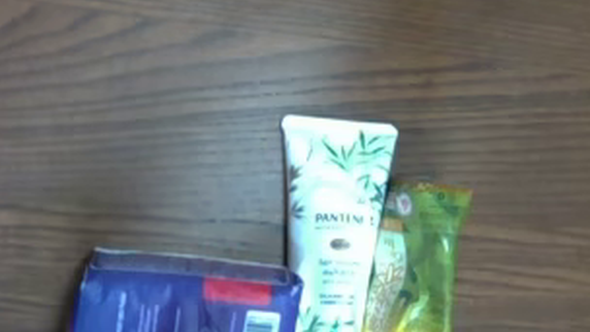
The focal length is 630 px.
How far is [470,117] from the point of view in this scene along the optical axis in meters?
0.447

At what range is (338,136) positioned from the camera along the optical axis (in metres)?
0.417

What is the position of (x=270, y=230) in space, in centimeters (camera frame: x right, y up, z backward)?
(-1.4, -4.2, -41.9)

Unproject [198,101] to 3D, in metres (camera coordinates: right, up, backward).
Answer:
(-0.060, 0.041, -0.417)

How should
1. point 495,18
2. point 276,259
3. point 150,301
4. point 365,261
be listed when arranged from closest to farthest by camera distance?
1. point 150,301
2. point 365,261
3. point 276,259
4. point 495,18

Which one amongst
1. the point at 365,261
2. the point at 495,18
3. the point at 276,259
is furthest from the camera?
the point at 495,18

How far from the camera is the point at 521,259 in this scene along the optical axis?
44.6cm

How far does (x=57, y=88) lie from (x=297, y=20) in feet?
0.512

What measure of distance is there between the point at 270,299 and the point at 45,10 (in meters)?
0.222

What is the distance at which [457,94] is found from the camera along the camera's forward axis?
1.465 ft

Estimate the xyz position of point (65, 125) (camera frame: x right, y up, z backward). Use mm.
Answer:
(-136, 25, -403)

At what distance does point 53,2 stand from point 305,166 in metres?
0.183

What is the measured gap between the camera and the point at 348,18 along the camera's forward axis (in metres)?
0.437

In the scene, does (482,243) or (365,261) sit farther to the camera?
(482,243)

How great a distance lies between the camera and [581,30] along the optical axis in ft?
1.534

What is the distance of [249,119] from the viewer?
421mm

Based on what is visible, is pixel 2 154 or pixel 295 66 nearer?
pixel 2 154

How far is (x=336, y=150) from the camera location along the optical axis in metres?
0.412

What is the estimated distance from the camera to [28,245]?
39.6cm

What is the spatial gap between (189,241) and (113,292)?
2.78 inches

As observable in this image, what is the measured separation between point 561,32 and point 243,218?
11.01 inches

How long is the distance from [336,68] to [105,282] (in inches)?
7.83

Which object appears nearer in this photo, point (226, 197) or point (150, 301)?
point (150, 301)
